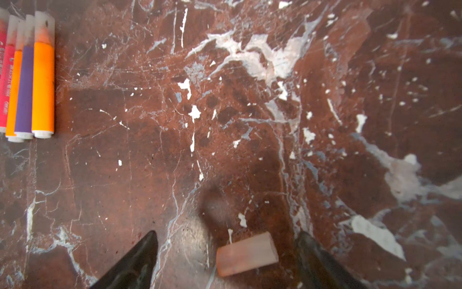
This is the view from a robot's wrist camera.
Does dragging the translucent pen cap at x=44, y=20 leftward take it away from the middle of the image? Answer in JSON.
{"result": "yes"}
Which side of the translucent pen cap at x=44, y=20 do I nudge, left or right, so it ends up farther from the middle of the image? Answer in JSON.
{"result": "right"}
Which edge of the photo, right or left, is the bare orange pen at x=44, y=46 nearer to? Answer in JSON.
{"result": "left"}
